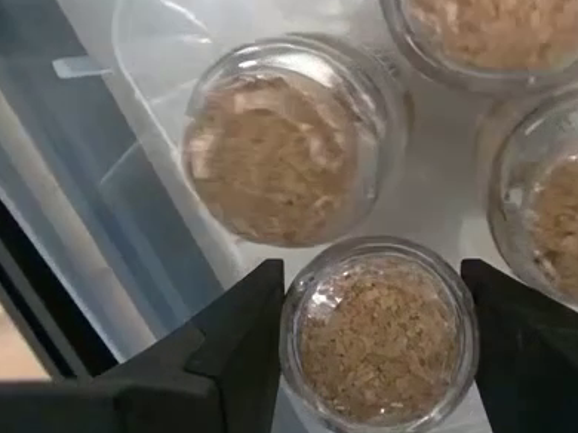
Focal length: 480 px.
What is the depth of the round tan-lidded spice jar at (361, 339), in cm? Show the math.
Actual size ~ 3.3 cm
Opposite edges: (282, 339), (476, 339)
Size in pixels = 476 - 282 = 194 px
Distance = focal length * actual size / size in pixels = 480 * 3.3 / 194 = 8.2 cm
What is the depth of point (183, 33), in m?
0.145
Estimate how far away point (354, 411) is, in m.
0.079
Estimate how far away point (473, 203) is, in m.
0.139
